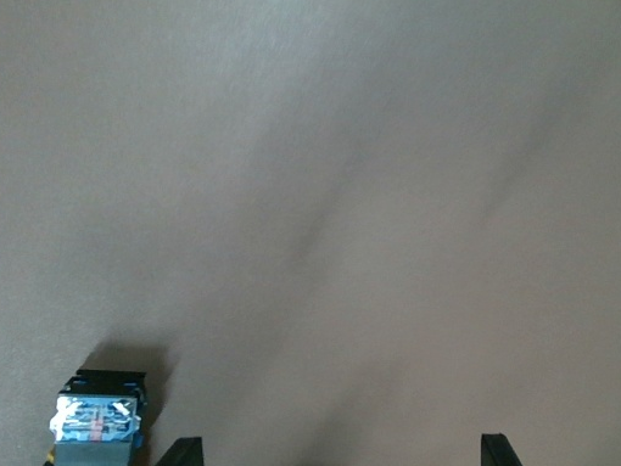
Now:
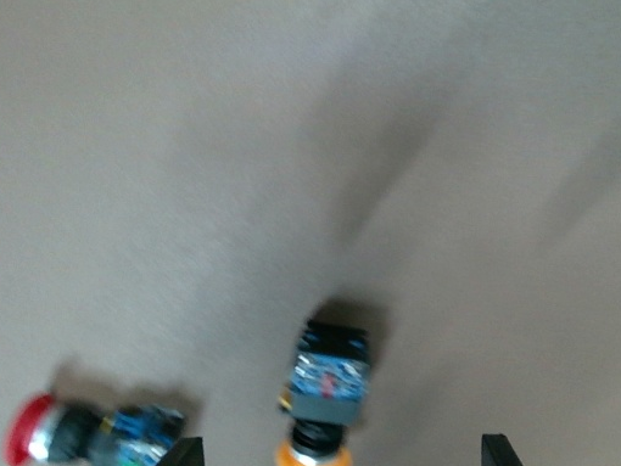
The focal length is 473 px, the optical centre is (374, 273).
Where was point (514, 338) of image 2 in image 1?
[288, 363]
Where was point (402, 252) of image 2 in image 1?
[167, 289]
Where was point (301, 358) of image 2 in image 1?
[61, 401]
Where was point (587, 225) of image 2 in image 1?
[331, 253]
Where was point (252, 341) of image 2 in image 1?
[14, 398]
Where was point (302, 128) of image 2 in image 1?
[52, 178]
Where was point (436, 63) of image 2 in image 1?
[174, 121]
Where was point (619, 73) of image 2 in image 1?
[328, 130]
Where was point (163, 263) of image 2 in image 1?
out of view
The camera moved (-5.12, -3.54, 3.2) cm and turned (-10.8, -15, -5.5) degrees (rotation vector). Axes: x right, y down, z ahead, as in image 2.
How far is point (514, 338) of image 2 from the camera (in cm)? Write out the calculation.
Same point in image 1: (288, 363)
Lens distortion: small
Corrected for the turn = (288, 363) rotated by (10.8, 15, 5.5) degrees = (410, 269)
Disparity in x = 410 - 514 = -104 px
Pixels from centre = 410 - 374 = 36 px
Depth = (focal length * move right - pixels from centre * move ahead) / disparity = (473 * (-5.12) - 36 * 3.2) / (-104) = (-2421.76 - 115.2) / (-104) = -2536.96 / (-104) = 24.4 cm
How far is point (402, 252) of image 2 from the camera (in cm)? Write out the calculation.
Same point in image 1: (167, 289)
Lens distortion: small
Corrected for the turn = (167, 289) rotated by (10.8, 15, 5.5) degrees = (304, 188)
Disparity in x = 304 - 402 = -98 px
Pixels from centre = 304 - 374 = -70 px
Depth = (focal length * move right - pixels from centre * move ahead) / disparity = (473 * (-5.12) - (-70) * 3.2) / (-98) = (-2421.76 - (-224)) / (-98) = -2197.76 / (-98) = 22.4 cm
